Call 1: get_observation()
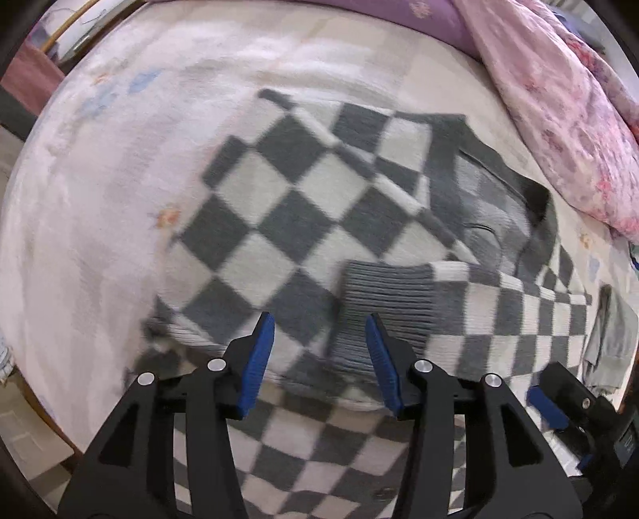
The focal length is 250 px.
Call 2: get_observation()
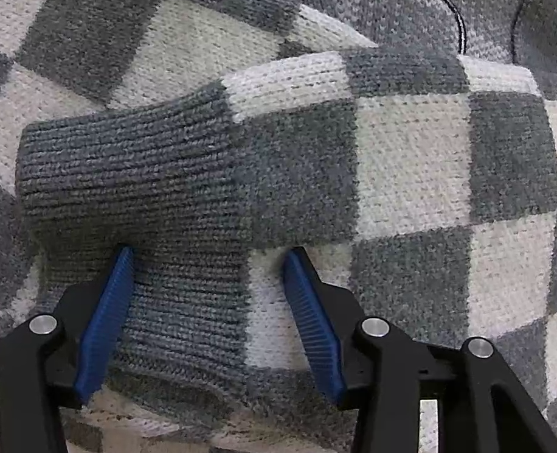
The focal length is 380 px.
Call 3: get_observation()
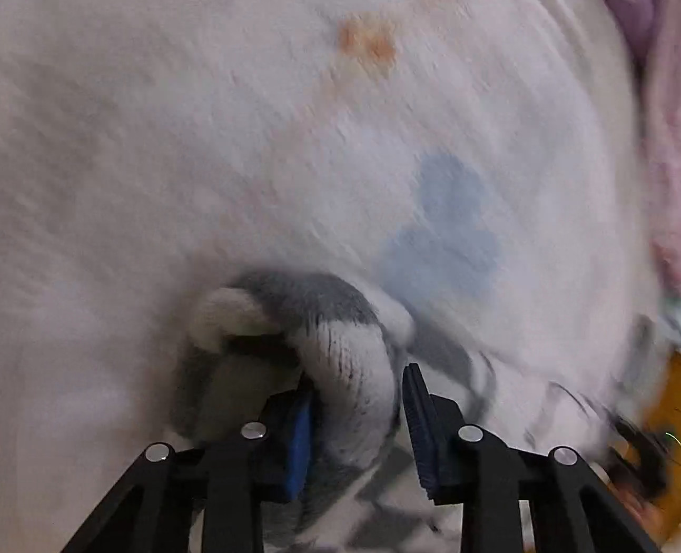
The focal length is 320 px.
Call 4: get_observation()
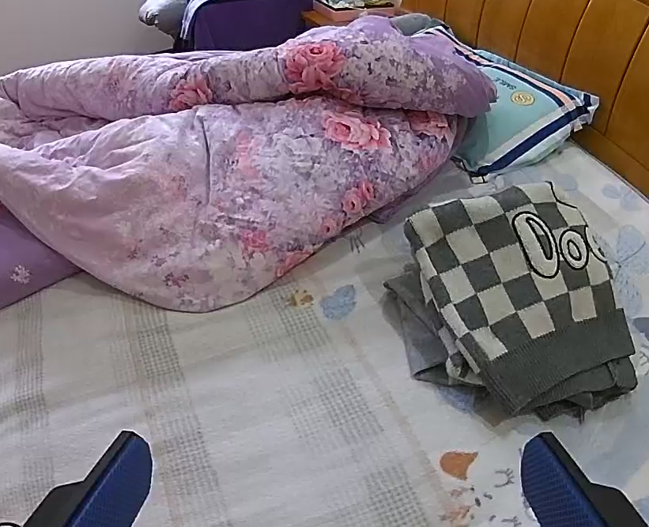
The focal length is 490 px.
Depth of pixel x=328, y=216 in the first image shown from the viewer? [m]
0.207 m
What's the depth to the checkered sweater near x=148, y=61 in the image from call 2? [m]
0.116 m
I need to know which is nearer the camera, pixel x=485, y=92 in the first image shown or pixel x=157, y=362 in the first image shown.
Pixel x=157, y=362 in the first image shown
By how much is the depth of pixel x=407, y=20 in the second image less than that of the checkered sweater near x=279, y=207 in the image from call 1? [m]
0.071 m
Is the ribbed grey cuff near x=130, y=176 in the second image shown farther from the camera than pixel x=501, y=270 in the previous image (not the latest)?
No
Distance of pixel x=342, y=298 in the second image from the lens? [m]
0.099 m
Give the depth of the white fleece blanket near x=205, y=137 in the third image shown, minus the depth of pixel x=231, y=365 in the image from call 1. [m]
0.036 m
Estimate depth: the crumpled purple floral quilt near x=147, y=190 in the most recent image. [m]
0.689 m
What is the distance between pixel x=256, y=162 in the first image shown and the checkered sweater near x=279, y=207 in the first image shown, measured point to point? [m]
0.046 m
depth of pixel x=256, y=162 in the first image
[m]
0.195 m
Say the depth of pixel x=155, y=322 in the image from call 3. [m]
0.120 m
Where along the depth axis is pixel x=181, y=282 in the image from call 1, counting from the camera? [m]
0.193 m
